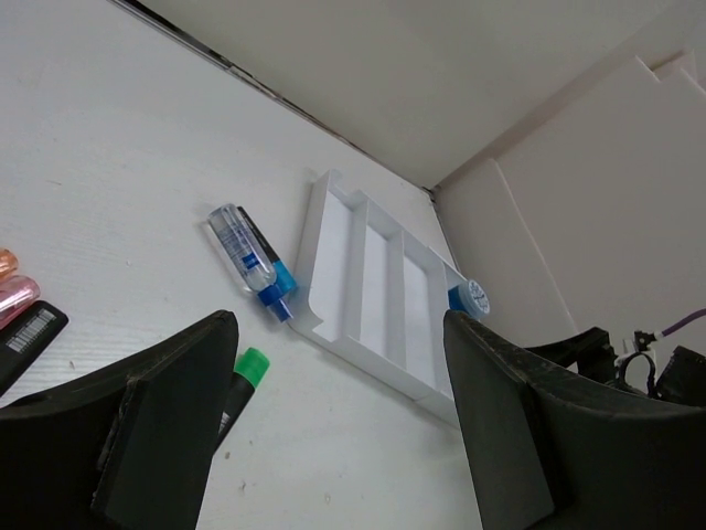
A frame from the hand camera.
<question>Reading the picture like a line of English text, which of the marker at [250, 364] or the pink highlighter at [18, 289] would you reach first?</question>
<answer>the pink highlighter</answer>
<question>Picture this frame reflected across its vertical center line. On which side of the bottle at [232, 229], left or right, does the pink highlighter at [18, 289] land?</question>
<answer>right</answer>
